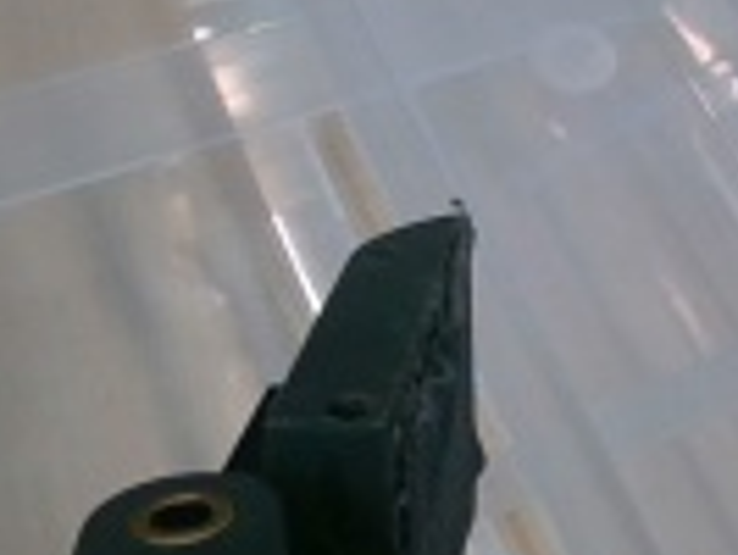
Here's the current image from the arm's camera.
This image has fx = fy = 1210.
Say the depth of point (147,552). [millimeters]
67 mm
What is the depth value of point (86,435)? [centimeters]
31.8 cm
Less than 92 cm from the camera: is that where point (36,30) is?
yep
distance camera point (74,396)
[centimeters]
32.3 cm
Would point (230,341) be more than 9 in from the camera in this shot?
yep
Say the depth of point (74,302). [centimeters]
33.6 cm
